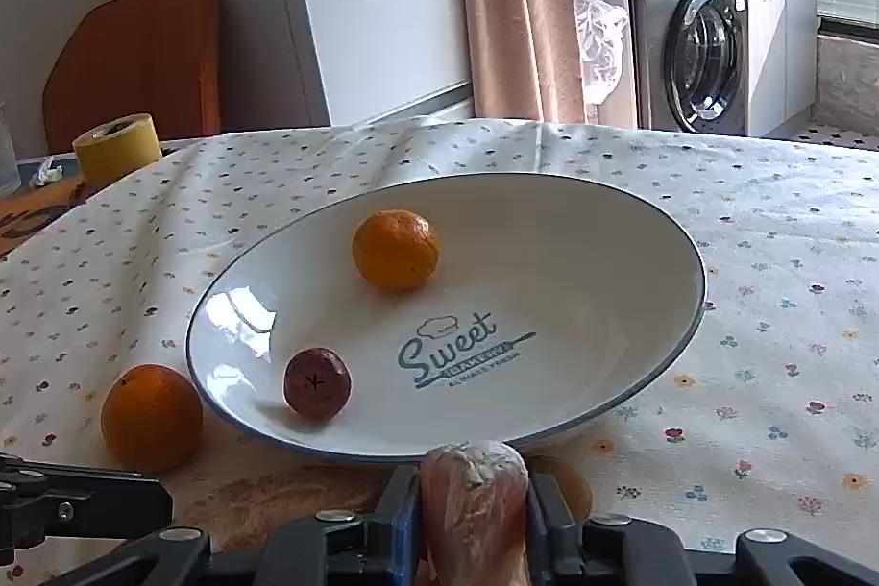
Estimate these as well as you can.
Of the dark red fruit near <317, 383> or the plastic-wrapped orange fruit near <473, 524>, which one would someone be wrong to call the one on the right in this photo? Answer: the dark red fruit
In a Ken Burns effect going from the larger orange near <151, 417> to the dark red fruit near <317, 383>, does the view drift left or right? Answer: right
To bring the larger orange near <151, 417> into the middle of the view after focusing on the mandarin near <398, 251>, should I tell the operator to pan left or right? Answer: left
